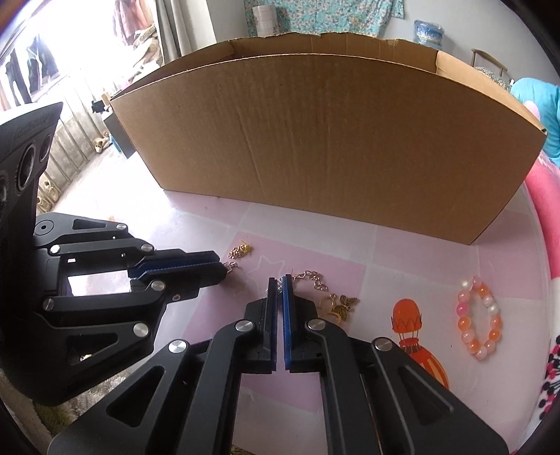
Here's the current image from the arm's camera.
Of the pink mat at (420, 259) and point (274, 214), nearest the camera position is the pink mat at (420, 259).
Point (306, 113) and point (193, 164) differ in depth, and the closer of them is point (306, 113).
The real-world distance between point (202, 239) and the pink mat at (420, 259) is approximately 18.0 cm.
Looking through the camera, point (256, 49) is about 22.9 cm away.
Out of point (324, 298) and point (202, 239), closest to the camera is point (324, 298).
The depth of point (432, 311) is 11.6 cm.
